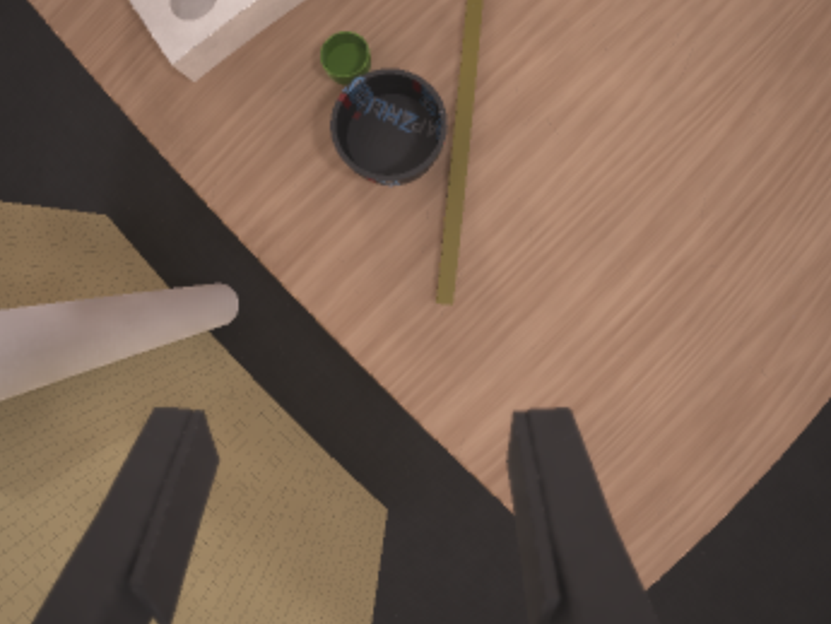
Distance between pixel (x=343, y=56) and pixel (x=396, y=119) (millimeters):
61 mm
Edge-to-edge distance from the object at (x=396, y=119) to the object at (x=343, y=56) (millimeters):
12 mm
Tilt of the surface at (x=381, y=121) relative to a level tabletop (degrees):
0°
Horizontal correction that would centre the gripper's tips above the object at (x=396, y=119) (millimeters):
121 mm
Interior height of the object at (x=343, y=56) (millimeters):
19 mm
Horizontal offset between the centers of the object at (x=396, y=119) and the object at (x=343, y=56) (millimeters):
64 mm
